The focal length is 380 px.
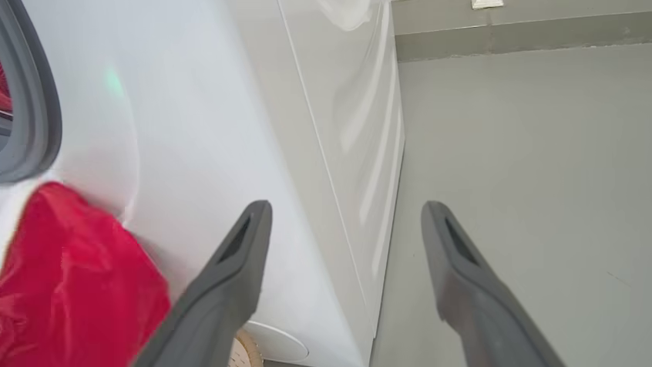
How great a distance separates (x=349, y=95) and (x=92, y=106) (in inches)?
7.60

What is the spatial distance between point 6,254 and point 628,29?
104.8 centimetres

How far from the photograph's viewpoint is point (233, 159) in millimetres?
211

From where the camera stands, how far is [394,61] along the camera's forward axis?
21.86 inches

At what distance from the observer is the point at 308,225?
245mm

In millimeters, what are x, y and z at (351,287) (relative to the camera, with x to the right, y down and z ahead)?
(23, 92, 346)

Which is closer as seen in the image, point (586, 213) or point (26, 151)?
point (26, 151)

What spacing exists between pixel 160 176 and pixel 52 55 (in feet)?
0.306

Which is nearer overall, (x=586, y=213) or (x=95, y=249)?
(x=95, y=249)

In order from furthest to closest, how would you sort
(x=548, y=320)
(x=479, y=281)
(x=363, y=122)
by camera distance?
(x=548, y=320), (x=363, y=122), (x=479, y=281)

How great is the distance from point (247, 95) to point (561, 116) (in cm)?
66.2

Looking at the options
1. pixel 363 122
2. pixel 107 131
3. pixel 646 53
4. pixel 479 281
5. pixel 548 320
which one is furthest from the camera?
pixel 646 53

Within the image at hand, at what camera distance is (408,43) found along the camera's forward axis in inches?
34.14

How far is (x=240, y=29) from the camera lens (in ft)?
0.520

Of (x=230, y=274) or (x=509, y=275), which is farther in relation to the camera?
(x=509, y=275)

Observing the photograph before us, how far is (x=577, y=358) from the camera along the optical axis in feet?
1.296

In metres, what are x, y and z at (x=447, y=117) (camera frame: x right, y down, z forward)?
(0.236, -0.128, 0.721)

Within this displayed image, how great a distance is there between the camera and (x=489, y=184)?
1.916 ft

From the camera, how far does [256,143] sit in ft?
0.649

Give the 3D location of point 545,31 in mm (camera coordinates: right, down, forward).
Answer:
(477, -330, 780)

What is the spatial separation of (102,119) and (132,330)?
16.8 cm

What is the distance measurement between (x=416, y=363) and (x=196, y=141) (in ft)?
1.181

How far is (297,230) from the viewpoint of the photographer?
0.808 ft
